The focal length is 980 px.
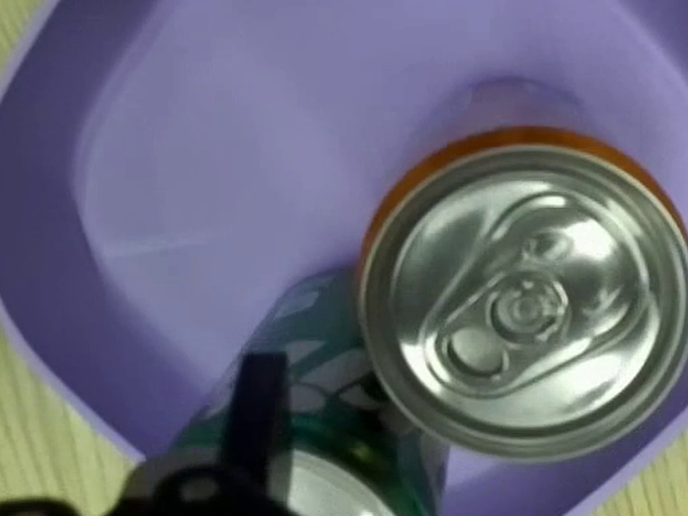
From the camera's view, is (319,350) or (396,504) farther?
(319,350)

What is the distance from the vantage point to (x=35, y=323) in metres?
0.26

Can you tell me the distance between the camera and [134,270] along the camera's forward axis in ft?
0.91

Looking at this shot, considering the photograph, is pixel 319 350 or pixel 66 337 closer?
pixel 319 350

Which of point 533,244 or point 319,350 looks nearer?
point 533,244

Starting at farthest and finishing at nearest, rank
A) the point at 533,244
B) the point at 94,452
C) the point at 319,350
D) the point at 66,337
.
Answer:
the point at 94,452
the point at 66,337
the point at 319,350
the point at 533,244

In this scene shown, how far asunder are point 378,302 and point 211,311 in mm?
119

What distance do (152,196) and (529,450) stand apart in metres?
0.14

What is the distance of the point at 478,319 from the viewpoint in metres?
0.16

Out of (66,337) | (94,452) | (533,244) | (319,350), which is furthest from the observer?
(94,452)

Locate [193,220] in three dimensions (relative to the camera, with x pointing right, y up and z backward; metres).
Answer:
(-0.041, 0.010, -0.273)

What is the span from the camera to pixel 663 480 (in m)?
0.27

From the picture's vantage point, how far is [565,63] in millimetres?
250

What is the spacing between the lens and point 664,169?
0.25 m

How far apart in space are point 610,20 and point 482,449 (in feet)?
0.41

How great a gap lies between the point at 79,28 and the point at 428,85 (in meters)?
0.09

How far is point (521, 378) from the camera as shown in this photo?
6.51 inches

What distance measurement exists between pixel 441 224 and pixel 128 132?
0.447 ft

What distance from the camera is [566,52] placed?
0.25 metres

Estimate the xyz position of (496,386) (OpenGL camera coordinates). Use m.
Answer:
(0.026, -0.022, -0.167)

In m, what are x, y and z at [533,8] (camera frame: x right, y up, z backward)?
(0.048, 0.063, -0.248)

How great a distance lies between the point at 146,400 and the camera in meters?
0.27

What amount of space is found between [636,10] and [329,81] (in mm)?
79
